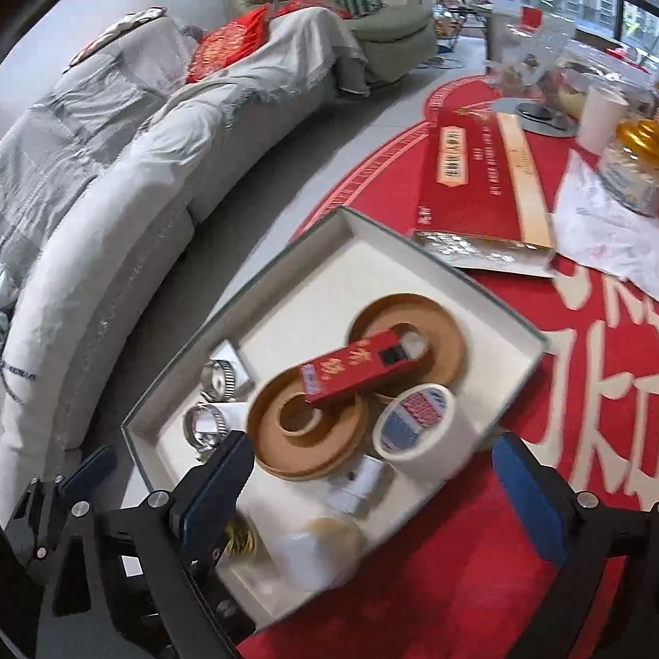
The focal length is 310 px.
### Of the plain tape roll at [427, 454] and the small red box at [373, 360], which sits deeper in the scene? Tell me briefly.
Probably the small red box.

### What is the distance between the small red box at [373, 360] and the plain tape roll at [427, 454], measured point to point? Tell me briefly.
Looks like 2.7 in.

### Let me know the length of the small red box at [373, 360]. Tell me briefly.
Maybe 2.6 in.

